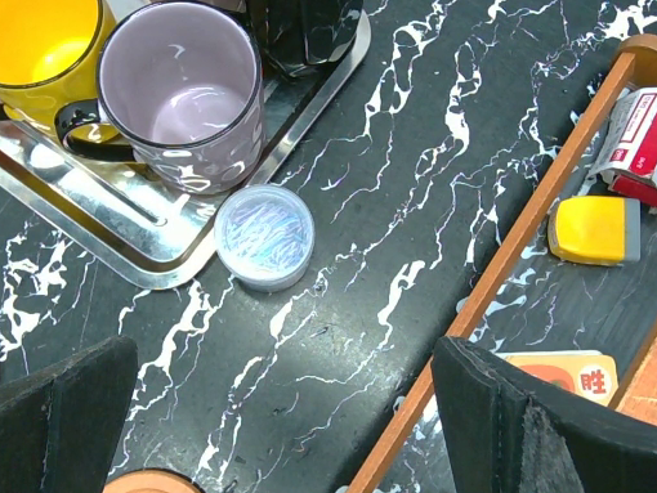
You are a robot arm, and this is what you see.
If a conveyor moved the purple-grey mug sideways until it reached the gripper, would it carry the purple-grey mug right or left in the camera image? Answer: right
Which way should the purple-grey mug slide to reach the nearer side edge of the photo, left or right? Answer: left
